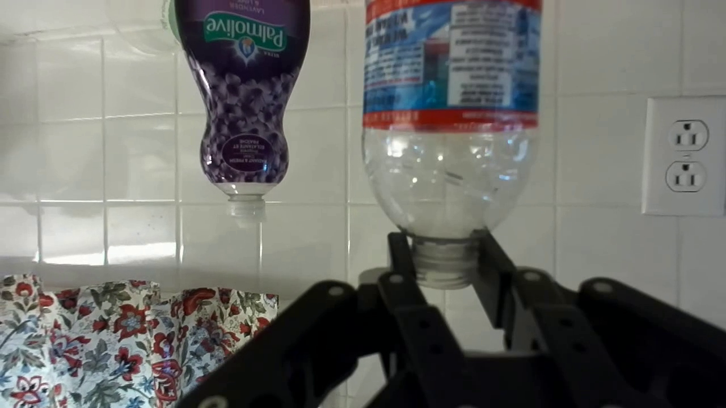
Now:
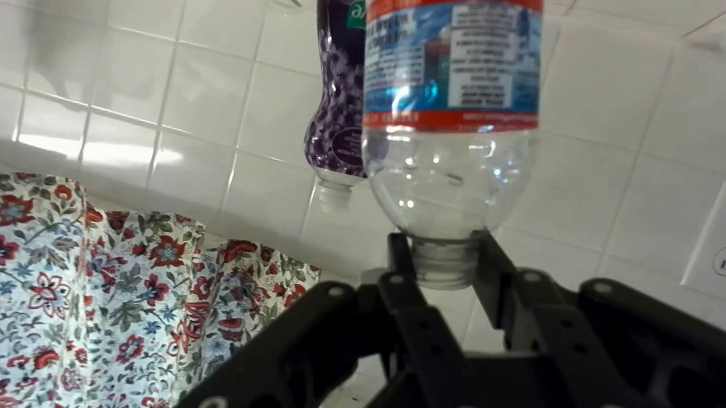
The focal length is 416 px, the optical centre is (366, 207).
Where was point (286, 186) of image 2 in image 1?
[233, 225]
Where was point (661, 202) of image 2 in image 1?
[594, 135]
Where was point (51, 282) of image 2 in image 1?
[31, 384]
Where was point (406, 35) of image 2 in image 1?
moved
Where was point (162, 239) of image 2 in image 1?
[123, 309]
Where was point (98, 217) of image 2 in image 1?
[50, 301]
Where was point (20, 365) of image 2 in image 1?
out of view
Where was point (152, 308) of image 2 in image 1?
[130, 383]
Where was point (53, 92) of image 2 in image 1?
[5, 197]
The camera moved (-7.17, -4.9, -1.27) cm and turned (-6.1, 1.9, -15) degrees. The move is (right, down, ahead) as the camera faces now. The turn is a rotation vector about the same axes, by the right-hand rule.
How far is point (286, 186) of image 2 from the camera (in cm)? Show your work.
In image 1: (233, 225)
Lens distortion: small
Corrected for the turn = (233, 225) rotated by (6.1, -1.9, 15) degrees = (223, 144)
Shift in x = 223 − 286 = -63 px
Pixels from centre = 223 − 366 = -143 px
Depth = (focal length × move right − pixels from centre × move ahead) ÷ shift = (416 × (-7.17) − (-143) × (-1.27)) ÷ (-63) = (-2982.72 − 181.61) ÷ (-63) = -3164.33 ÷ (-63) = 50.2 cm
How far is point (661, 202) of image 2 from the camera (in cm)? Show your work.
In image 1: (594, 135)
Lens distortion: small
Corrected for the turn = (594, 135) rotated by (6.1, -1.9, 15) degrees = (597, 151)
Shift in x = 597 − 661 = -64 px
Pixels from centre = 597 − 366 = 231 px
Depth = (focal length × move right − pixels from centre × move ahead) ÷ shift = (416 × (-7.17) − 231 × (-1.27)) ÷ (-64) = (-2982.72 − (-293.37)) ÷ (-64) = -2689.35 ÷ (-64) = 42.0 cm
